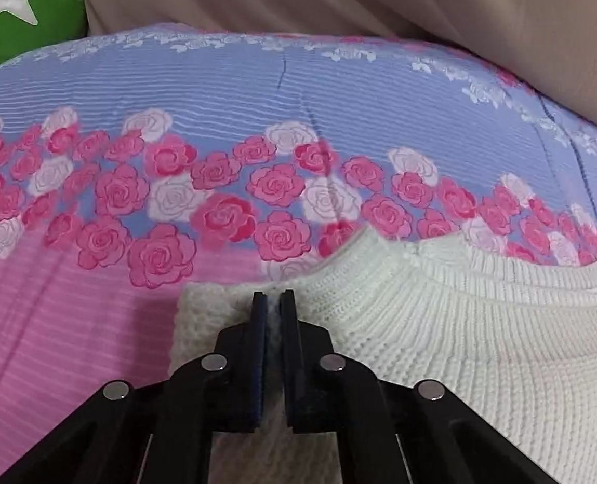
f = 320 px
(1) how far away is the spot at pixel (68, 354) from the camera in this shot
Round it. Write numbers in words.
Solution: four inches
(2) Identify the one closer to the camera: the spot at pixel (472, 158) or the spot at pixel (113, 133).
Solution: the spot at pixel (113, 133)
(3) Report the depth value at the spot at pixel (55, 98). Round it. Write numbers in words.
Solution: eight inches
